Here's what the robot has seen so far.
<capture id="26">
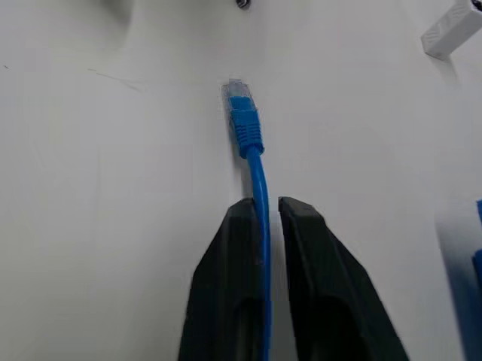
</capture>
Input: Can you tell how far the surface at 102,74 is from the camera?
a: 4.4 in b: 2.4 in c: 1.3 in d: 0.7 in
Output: a
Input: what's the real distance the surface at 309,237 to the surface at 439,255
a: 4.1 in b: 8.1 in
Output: a
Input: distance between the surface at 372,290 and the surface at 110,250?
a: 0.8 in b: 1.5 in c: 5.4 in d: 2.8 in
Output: d
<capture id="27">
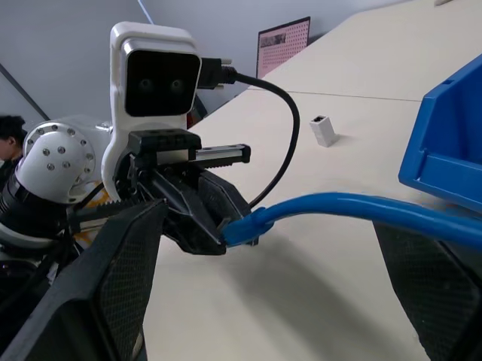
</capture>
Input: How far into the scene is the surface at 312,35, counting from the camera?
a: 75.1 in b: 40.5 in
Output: b
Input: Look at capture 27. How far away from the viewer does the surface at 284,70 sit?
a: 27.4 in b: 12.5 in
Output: a
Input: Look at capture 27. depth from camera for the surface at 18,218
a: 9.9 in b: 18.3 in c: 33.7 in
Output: a
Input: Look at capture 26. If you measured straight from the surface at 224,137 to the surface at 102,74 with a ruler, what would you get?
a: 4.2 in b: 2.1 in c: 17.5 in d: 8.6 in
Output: b
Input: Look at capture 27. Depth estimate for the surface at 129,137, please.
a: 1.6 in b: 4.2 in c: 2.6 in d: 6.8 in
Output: d
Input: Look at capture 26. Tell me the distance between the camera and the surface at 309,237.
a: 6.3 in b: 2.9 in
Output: b
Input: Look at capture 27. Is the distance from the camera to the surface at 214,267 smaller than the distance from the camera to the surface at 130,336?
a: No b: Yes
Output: a
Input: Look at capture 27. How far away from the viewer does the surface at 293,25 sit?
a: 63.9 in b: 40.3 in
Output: b
